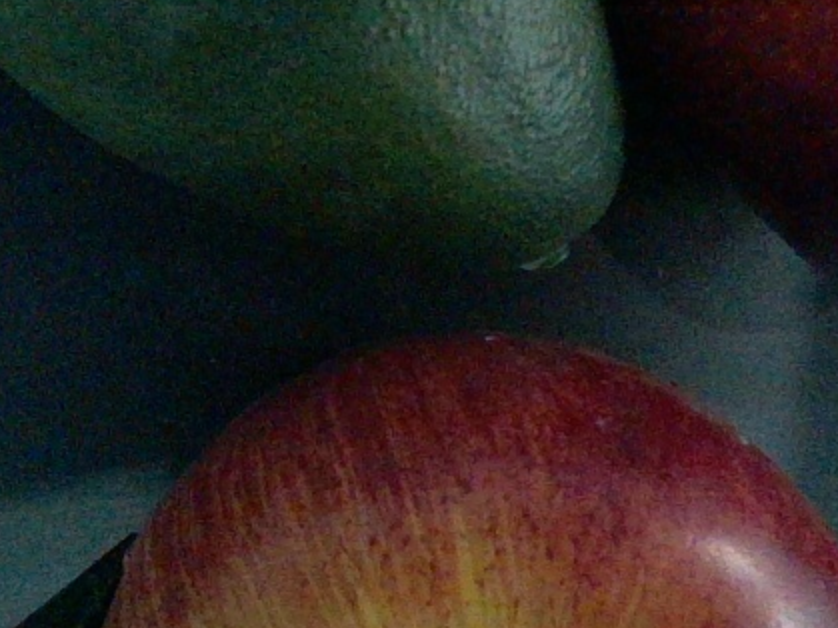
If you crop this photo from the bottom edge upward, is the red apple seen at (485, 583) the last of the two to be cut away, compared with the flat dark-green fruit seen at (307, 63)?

no

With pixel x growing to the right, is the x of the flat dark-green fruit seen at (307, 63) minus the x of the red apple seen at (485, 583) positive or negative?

negative

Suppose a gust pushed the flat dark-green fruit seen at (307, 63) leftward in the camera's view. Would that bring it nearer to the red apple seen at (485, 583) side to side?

no

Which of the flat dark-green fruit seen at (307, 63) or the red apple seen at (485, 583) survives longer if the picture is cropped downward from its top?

the red apple

